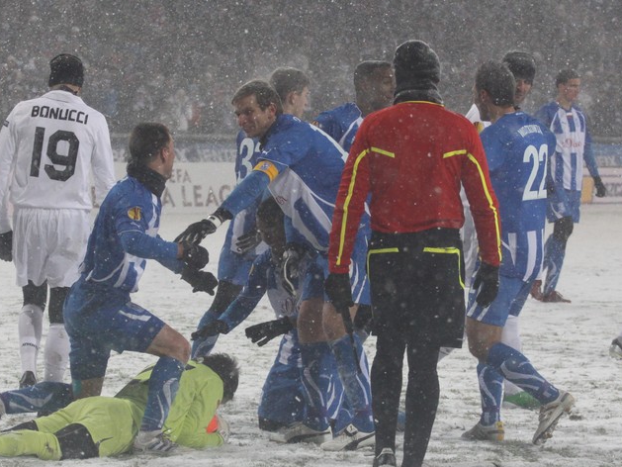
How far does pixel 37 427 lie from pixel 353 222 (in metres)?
2.03

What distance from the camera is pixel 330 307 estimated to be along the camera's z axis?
1135 cm

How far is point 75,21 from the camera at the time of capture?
5751cm

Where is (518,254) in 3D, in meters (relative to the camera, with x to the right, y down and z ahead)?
(0.96, 0.10, 12.50)

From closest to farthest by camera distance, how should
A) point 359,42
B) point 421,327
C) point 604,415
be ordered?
point 421,327 → point 604,415 → point 359,42

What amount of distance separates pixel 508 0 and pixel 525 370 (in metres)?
56.6

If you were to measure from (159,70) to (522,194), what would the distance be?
45771 mm

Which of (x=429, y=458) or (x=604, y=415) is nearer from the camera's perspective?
(x=429, y=458)

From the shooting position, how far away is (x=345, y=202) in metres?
9.73

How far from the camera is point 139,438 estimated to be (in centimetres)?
1138

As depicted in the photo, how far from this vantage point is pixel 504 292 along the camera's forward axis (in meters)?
12.3

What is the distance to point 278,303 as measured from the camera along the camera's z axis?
13596mm

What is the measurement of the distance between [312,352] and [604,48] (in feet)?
191

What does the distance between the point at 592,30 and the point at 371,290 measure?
6079 cm

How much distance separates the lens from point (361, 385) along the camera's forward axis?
11.7 metres

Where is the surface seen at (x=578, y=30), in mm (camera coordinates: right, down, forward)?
(6889, -5224, 69631)

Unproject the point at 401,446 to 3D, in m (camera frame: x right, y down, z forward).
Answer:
(0.39, 0.92, 11.71)

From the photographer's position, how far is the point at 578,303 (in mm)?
24302

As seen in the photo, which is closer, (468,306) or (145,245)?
(145,245)

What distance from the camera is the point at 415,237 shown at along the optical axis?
966 cm

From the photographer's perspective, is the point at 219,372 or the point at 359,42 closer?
the point at 219,372

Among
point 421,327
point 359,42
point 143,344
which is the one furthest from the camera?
point 359,42

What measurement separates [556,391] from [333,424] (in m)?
1.03
